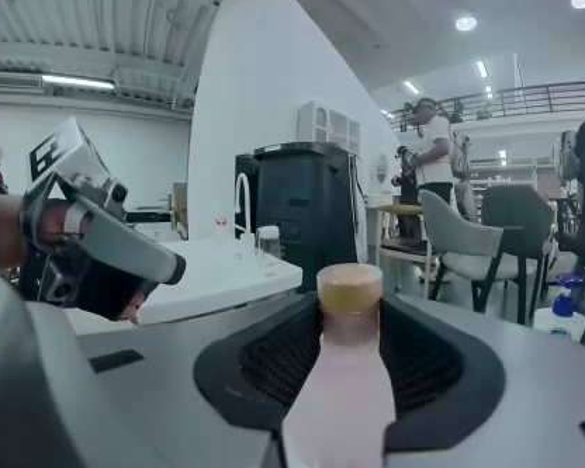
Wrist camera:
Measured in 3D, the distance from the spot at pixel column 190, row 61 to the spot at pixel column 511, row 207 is 11.4 feet.
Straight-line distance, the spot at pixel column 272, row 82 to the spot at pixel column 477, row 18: 17.6 feet.
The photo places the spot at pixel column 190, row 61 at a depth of 6.9 feet.
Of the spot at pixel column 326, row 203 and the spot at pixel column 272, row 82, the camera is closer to the spot at pixel column 326, row 203.
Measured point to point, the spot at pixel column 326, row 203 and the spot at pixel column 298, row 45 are 8.3 feet apart.
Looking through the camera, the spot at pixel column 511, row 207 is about 2.5 feet away.
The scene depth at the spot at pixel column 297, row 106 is 7.7 feet.
